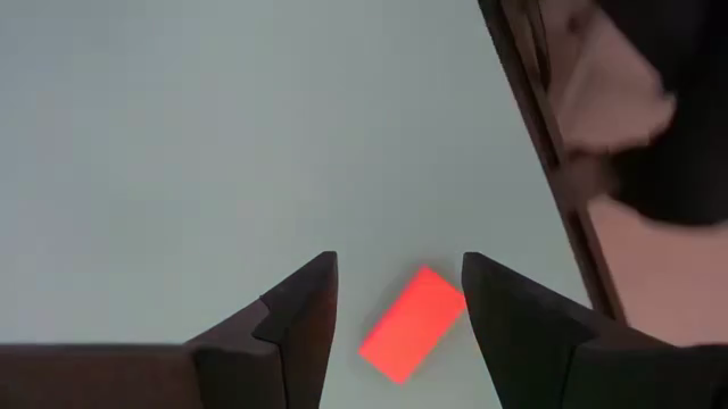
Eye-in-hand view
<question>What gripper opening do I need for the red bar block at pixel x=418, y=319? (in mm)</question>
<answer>Close to 36 mm.</answer>
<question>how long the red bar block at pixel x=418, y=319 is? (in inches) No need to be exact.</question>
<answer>That's around 3 in.</answer>
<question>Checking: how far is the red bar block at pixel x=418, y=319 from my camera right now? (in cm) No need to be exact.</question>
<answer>I'd say 23 cm.</answer>
